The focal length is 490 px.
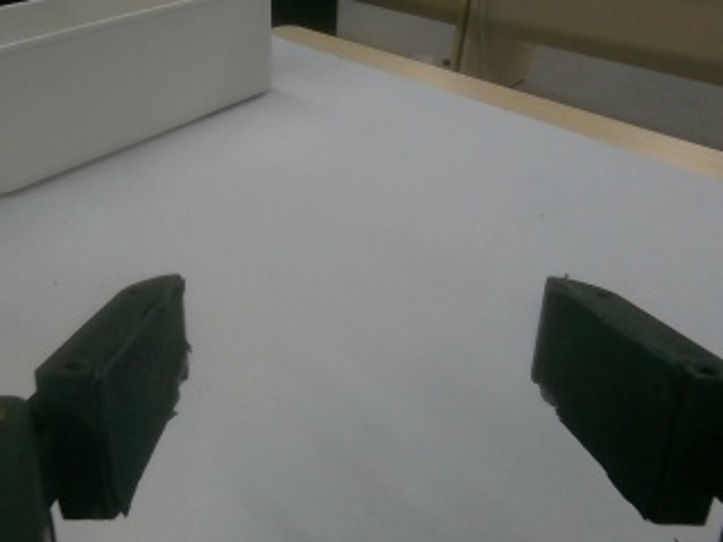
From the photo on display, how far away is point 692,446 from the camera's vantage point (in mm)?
72

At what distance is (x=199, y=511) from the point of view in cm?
18.1

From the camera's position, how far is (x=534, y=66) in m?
2.299

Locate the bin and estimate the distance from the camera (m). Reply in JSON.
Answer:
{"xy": [86, 84], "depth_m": 0.323}

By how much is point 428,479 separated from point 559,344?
124 mm

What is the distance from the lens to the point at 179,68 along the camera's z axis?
0.369 metres

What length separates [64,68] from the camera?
1.008 feet

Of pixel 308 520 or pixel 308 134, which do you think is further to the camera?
pixel 308 134

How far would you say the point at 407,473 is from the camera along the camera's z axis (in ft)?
0.648

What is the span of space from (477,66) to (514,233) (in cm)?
178.3

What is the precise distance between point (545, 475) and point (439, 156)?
0.245 m

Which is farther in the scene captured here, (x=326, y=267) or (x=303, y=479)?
(x=326, y=267)

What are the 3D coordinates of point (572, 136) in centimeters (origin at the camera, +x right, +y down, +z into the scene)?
(16.7, -10.7, 40.7)

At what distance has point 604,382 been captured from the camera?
0.274 feet

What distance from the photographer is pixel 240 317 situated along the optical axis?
0.253 m

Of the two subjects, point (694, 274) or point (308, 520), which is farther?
point (694, 274)

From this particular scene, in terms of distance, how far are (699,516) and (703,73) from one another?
1.748 m

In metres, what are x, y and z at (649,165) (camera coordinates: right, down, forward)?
(0.207, -0.076, 0.375)
